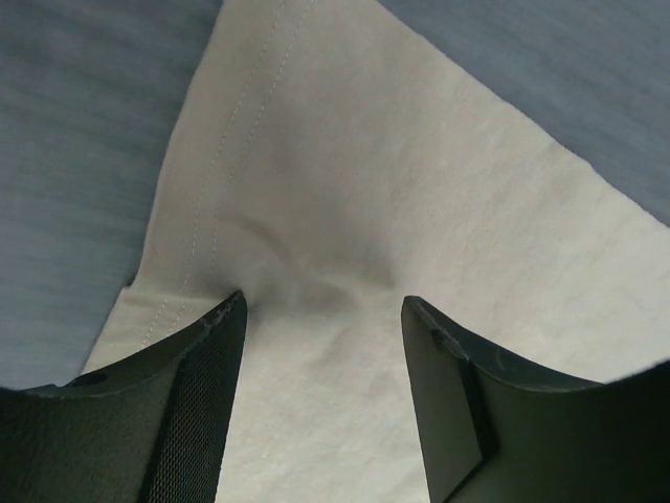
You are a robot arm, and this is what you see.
end effector to the tan shirt at <344, 157> axial (centimeters): 3.4
the tan shirt at <344, 157> left/right from fingers (centimeters; use signs: + is right): 0.7
